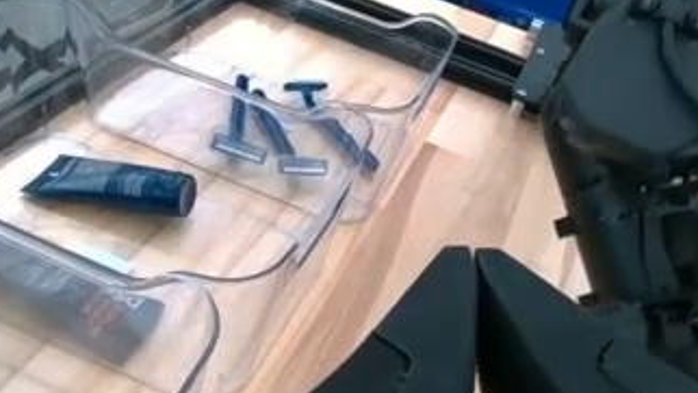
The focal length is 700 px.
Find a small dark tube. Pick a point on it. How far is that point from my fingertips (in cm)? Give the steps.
Where the fingertips would meet: pixel (476, 285), depth ≈ 11.0 cm
Small dark tube: pixel (133, 187), depth ≈ 44.2 cm
Forward = object depth - fingertip depth = 44.2 - 11.0 = 33.2 cm
Right of the fingertips ≈ -18.5 cm
Down from the fingertips ≈ -0.3 cm
Straight-line distance = √(forward² + right² + down²) = √(33.2² + (-18.5)² + (-0.3)²) = 38.0 cm
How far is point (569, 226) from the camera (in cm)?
37.2
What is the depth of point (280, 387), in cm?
38.4
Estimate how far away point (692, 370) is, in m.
0.319
